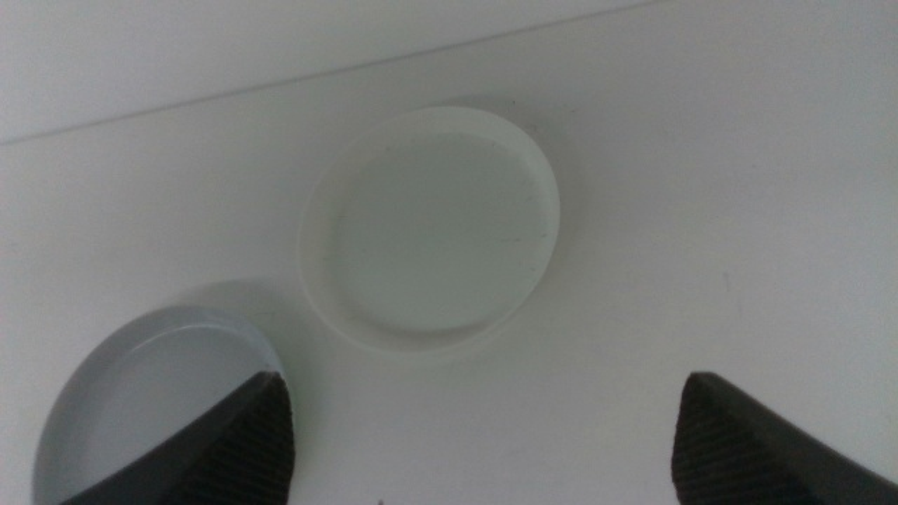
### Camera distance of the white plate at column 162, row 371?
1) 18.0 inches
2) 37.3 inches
1

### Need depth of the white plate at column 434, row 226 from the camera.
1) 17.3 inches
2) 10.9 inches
1

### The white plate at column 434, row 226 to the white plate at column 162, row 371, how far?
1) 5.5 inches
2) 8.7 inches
2

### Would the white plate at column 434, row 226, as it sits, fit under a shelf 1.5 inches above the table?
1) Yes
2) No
1

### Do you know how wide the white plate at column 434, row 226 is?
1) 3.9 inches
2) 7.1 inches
2

